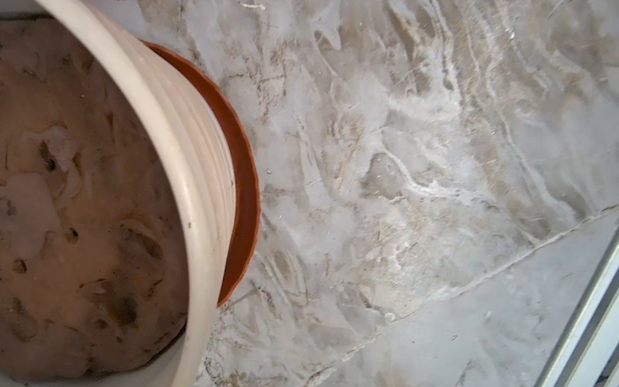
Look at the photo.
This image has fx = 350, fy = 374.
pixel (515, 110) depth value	11.5 in
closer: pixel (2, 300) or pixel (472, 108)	pixel (2, 300)
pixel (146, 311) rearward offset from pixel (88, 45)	2.9 in
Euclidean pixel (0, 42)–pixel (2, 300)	4.6 in
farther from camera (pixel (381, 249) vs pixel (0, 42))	pixel (381, 249)
